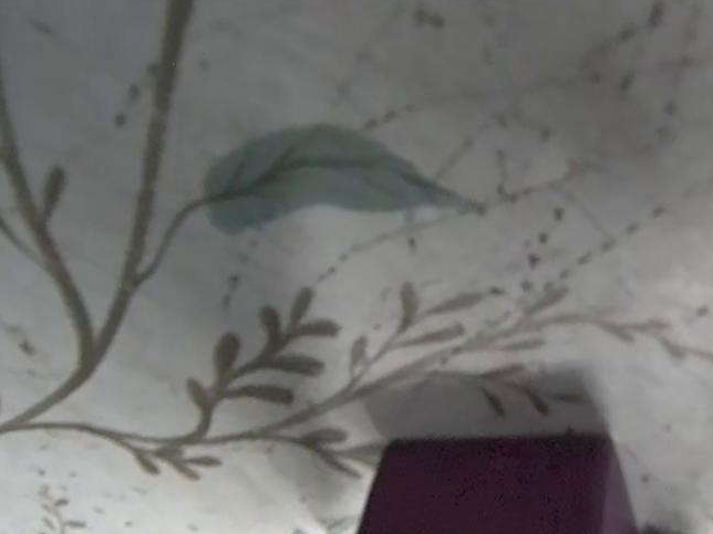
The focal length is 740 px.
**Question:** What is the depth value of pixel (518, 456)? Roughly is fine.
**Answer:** 85 mm

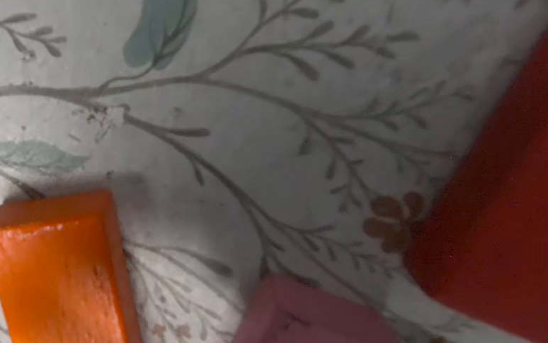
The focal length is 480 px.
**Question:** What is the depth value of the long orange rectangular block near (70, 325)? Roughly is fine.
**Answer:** 102 mm

